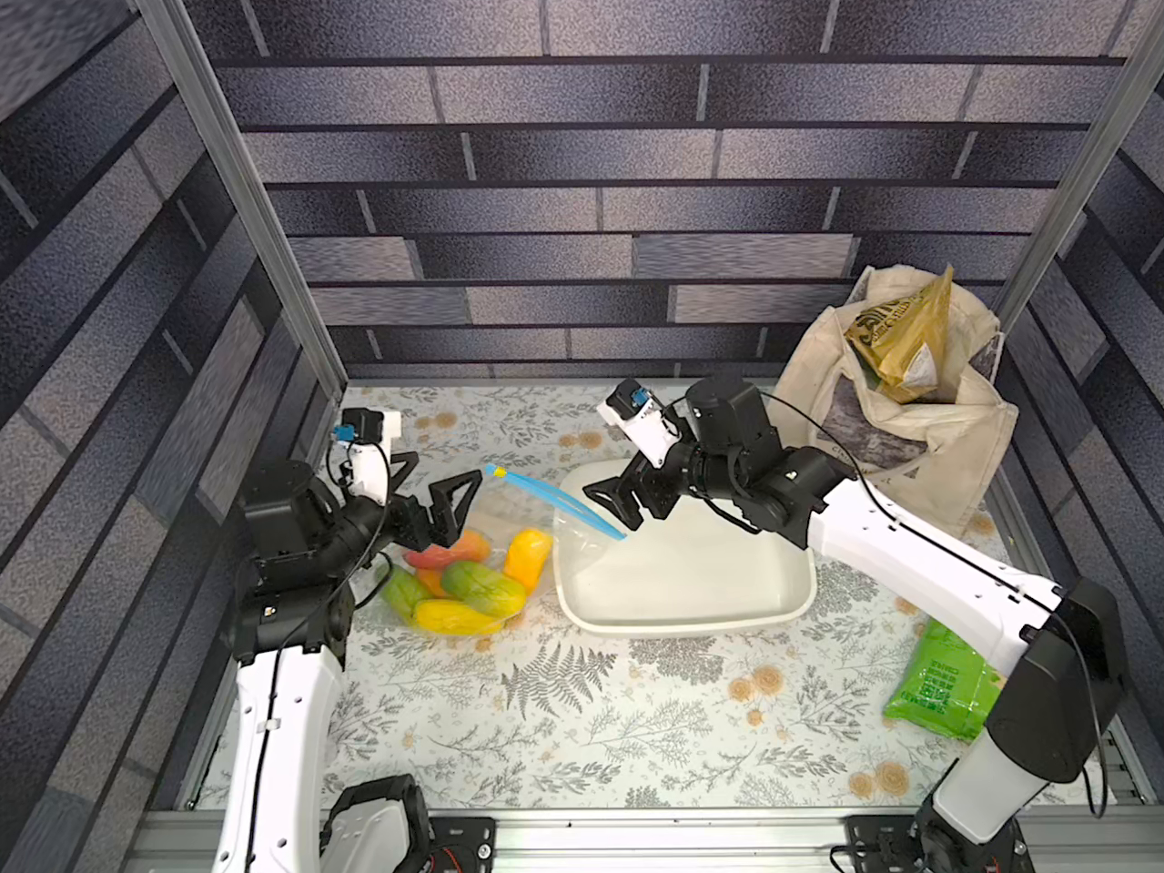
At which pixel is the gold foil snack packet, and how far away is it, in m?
(895, 341), 0.948 m
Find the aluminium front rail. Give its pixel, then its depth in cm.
(696, 857), 77.4 cm
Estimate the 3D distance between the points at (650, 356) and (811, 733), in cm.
69.0
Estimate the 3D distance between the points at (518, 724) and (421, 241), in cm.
73.4
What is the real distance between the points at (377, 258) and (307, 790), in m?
0.844
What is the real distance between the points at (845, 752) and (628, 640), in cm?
30.8
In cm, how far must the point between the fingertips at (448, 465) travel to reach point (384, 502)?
10.4
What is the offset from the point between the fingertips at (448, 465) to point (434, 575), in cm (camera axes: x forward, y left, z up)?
16.5, 6.1, -15.6
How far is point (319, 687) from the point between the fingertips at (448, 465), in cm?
29.2
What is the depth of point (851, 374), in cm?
90.6
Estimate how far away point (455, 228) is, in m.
1.031
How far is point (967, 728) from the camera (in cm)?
80.1
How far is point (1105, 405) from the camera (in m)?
0.919
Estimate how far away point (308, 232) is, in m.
1.031
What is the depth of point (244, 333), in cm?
98.0
